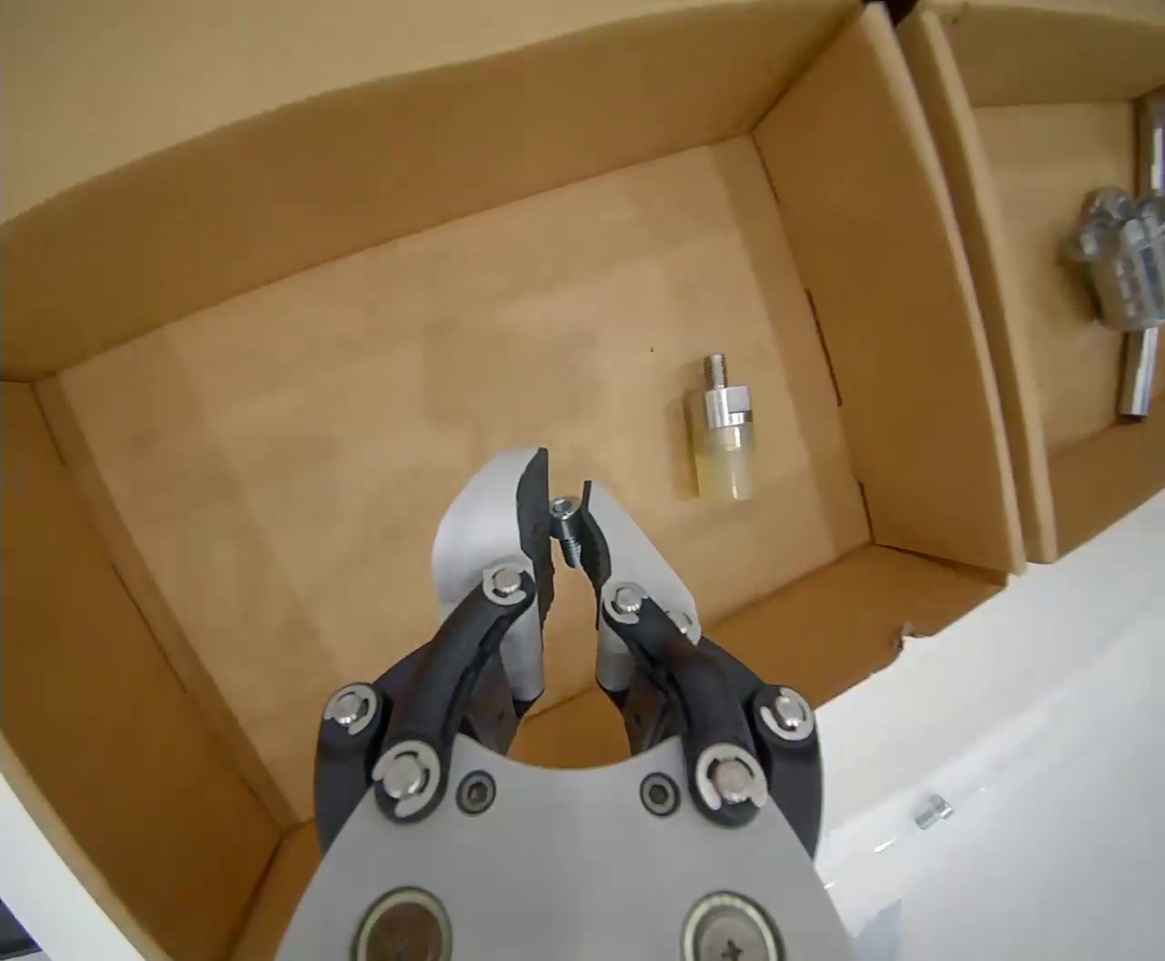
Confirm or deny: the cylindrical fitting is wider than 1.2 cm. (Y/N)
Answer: Y
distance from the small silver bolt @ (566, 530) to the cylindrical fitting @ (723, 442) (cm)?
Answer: 8.4 cm
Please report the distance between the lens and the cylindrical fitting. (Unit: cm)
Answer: 17.5 cm
